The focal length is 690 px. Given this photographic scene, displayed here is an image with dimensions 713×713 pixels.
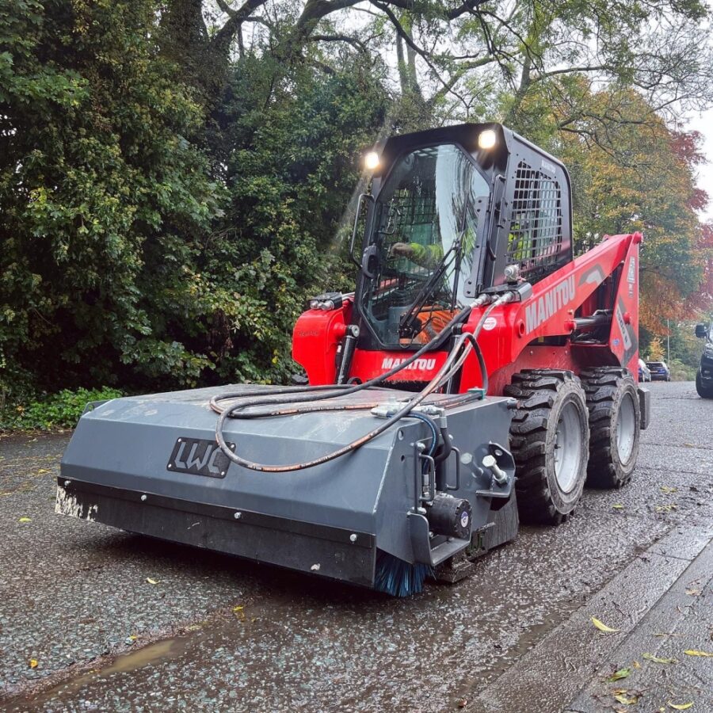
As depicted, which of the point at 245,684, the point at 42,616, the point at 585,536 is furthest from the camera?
the point at 585,536

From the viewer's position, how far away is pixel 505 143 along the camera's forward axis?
4383mm

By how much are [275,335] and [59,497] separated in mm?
6870

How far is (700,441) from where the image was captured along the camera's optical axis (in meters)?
7.80

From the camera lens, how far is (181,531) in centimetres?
317

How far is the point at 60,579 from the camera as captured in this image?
319cm

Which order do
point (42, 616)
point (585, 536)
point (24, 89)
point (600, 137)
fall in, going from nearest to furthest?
point (42, 616) → point (585, 536) → point (24, 89) → point (600, 137)

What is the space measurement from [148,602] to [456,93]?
44.2 feet

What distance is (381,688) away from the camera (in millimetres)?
2291

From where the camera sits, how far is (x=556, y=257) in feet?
17.5

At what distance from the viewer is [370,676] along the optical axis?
2.37 metres

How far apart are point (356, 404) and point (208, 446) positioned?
2.35 feet

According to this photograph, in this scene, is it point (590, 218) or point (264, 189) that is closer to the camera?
point (264, 189)

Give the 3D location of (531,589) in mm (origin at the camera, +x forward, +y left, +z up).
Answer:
(3186, -805, -1075)

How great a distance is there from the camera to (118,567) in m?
3.35

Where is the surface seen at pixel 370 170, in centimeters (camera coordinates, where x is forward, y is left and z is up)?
(497, -10, 133)

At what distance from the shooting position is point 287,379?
437 inches

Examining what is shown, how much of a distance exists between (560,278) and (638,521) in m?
1.67

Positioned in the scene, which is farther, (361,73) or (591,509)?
(361,73)

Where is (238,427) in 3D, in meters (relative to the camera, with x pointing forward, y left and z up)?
(3.17, 0.54, -0.32)

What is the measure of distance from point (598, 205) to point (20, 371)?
2101 cm

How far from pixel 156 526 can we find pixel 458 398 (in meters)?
1.55

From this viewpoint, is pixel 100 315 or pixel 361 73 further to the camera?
pixel 361 73
